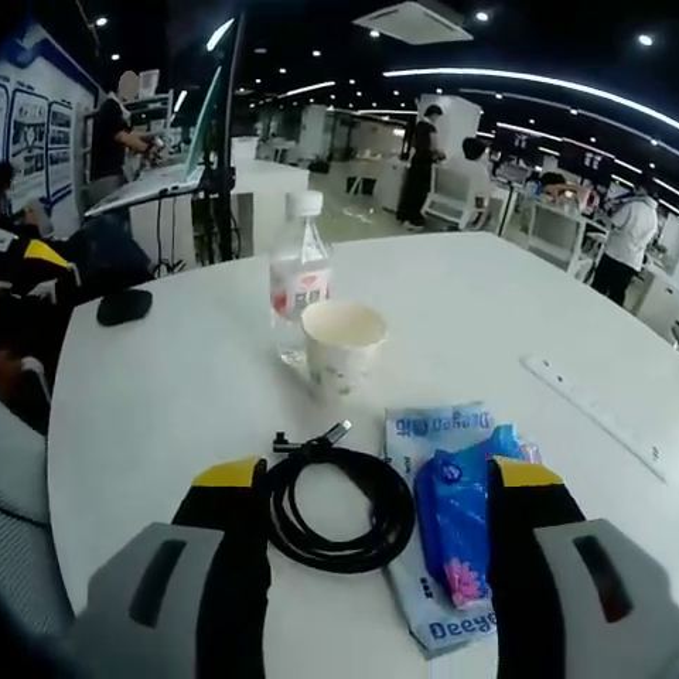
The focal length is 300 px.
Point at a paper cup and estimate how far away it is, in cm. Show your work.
Location: (345, 333)
Edges: (343, 302), (343, 395)
Apparent size = 395 − 302 = 93 px
Real size ≈ 8.4 cm
Depth = focal length × real size ÷ apparent size = 300 × 8.4 ÷ 93 = 27.1 cm
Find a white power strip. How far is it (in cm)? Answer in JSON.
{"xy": [546, 371], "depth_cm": 36.9}
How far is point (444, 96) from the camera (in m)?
4.053
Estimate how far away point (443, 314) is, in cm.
44.9
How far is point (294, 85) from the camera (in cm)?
384.3
